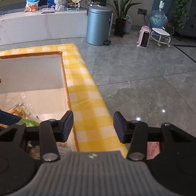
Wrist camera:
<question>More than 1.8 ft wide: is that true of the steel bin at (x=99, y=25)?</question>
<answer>no</answer>
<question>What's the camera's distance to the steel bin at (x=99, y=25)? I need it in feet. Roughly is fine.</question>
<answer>5 ft</answer>
